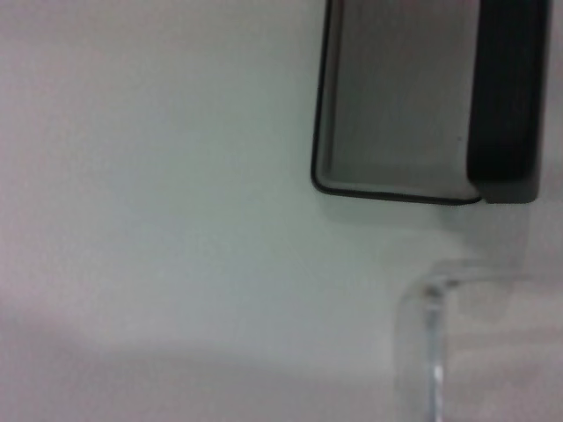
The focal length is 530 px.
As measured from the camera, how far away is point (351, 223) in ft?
0.728

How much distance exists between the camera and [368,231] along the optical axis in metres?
0.221

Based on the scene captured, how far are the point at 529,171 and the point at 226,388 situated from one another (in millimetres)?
141

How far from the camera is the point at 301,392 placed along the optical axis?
217 millimetres

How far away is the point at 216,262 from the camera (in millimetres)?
222

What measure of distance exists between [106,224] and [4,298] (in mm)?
50

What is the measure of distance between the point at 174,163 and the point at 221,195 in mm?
24

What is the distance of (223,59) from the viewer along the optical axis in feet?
0.749

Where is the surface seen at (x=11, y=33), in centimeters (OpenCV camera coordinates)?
(-11.6, -7.5, 22.6)

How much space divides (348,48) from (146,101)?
88 millimetres

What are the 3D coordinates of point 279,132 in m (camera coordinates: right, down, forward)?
(-0.004, -0.034, 0.226)

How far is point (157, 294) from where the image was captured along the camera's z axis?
220 mm

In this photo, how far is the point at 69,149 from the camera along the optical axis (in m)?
0.223

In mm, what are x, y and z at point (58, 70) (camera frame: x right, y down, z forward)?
(-96, -60, 225)

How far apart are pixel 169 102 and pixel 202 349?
0.342 feet

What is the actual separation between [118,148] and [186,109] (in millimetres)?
33

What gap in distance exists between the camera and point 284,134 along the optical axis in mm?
226

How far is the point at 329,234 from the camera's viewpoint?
222 millimetres
